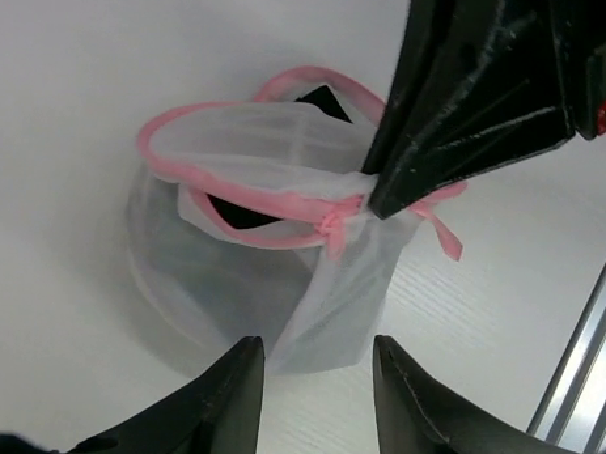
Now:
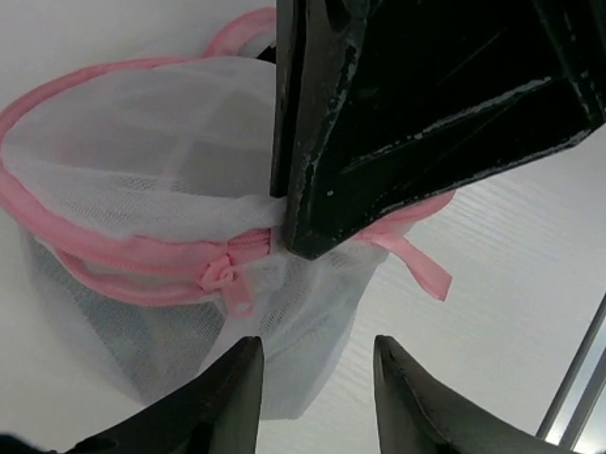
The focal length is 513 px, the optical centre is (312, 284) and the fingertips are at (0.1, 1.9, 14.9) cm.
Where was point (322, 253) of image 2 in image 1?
[391, 214]
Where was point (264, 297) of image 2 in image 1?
[345, 248]
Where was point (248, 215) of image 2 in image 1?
[353, 184]
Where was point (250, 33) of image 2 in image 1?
[289, 84]
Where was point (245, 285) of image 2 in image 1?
[341, 234]
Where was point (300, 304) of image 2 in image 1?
[358, 263]
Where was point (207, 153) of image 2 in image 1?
[313, 151]
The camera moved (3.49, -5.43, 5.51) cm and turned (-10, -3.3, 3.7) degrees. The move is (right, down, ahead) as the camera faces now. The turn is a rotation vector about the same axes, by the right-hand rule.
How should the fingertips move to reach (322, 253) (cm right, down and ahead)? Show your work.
In image 1: (391, 214)
Lens distortion: small
Corrected for the turn = (391, 214) rotated by (10, 3.3, -3.7) degrees = (418, 112)
Disparity in y = 112 - 253 = -141 px
Pixels from centre = 112 - 284 = -172 px
Depth = (focal length × move down - pixels from centre × move ahead) / disparity = (513 × (-5.43) - (-172) × 5.51) / (-141) = (-2785.59 - (-947.72)) / (-141) = -1837.87 / (-141) = 13.0 cm
Right of the camera = (x - centre x) × depth / focal length = (322 - 312) × 13.0 / 513 = 0.3 cm
Down from the camera = (y - centre y) × depth / focal length = (253 - 284) × 13.0 / 513 = -0.8 cm
From the fingertips = (right, down, depth) - fingertips = (0.3, -0.8, 13.0) - (0.1, 1.9, 14.9) = (0.2, -2.7, -1.9) cm
Between the fingers? no
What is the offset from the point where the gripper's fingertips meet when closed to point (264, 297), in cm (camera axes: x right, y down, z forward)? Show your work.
In image 1: (345, 248)
Lens distortion: small
Corrected for the turn = (345, 248) rotated by (10, 3.3, -3.7) degrees = (371, 152)
Disparity in y = 152 - 297 = -145 px
Pixels from centre = 152 - 284 = -132 px
Depth = (focal length × move down - pixels from centre × move ahead) / disparity = (513 × (-5.43) - (-132) × 5.51) / (-145) = (-2785.59 - (-727.32)) / (-145) = -2058.27 / (-145) = 14.2 cm
Right of the camera = (x - centre x) × depth / focal length = (264 - 312) × 14.2 / 513 = -1.3 cm
Down from the camera = (y - centre y) × depth / focal length = (297 - 284) × 14.2 / 513 = 0.4 cm
From the fingertips = (right, down, depth) - fingertips = (-1.3, 0.4, 14.2) - (0.1, 1.9, 14.9) = (-1.4, -1.5, -0.7) cm
Between the fingers? maybe
